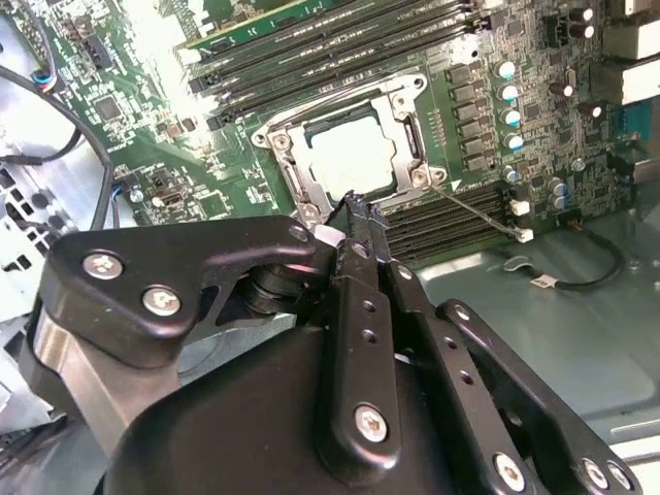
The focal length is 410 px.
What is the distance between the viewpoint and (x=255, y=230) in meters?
0.103

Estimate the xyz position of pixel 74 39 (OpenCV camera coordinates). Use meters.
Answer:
(-0.132, -0.107, 0.211)

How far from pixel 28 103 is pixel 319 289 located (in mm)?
236

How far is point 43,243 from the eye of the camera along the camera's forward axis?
0.265 metres

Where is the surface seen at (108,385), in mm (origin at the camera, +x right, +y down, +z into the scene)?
(-35, 22, 64)

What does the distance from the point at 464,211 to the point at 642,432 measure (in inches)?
5.66

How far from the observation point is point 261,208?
10.24 inches

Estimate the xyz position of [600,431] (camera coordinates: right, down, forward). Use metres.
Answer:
(0.110, 0.075, 0.163)

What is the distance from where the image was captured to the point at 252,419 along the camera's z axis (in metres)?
0.061

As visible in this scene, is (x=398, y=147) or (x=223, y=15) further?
(x=398, y=147)

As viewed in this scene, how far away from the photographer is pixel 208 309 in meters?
0.093

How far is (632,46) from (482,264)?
14.0 cm

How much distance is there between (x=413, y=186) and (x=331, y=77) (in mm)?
78

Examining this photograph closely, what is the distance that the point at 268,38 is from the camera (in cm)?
20.8

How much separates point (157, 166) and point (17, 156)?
0.087 m

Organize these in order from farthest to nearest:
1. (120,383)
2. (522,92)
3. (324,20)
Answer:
(522,92) → (324,20) → (120,383)

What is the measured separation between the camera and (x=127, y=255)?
74 millimetres

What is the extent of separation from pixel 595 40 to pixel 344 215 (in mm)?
174

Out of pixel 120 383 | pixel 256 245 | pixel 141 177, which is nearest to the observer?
pixel 120 383

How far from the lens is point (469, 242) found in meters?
0.271

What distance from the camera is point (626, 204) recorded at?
0.258 meters

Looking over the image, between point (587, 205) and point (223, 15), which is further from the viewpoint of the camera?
point (587, 205)

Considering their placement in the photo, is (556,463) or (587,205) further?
(587,205)
